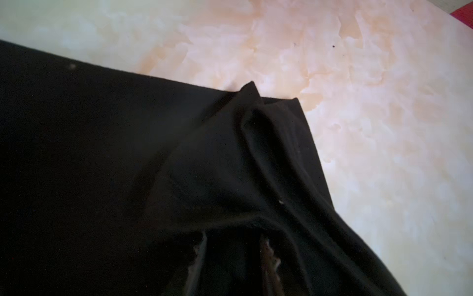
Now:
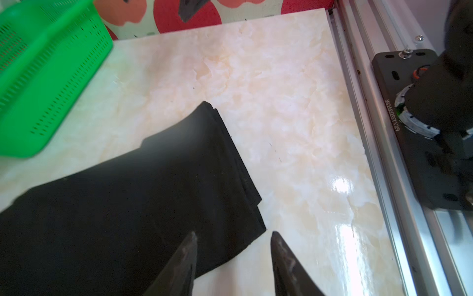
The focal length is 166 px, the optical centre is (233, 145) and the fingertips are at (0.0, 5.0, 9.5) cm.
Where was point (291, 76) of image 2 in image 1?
[470, 127]
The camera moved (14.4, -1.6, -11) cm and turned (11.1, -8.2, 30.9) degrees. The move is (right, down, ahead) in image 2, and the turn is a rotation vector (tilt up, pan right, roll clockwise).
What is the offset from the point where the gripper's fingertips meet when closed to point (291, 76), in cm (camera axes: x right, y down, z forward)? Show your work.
Same point in image 1: (470, 127)
Lens distortion: small
With the camera's turn undone = (470, 127) rotated by (-11.1, 8.2, -30.9) degrees = (488, 14)
Disparity in x = 488 − 291 = 197 px
Pixels from centre = 488 − 233 = 255 px
Depth = (focal length × move right − pixels from centre × move ahead) ÷ disparity = (166 × 14.4 − 255 × (-11)) ÷ 197 = (2390.4 − (-2805)) ÷ 197 = 5195.4 ÷ 197 = 26.4 cm
Right of the camera ≈ 9.2 cm
Down from the camera ≈ -10.3 cm
From the fingertips = (right, down, depth) − fingertips = (9.2, -10.3, 26.4) − (0.0, 5.0, 9.5) = (9.2, -15.3, 16.9) cm
Between the fingers? no
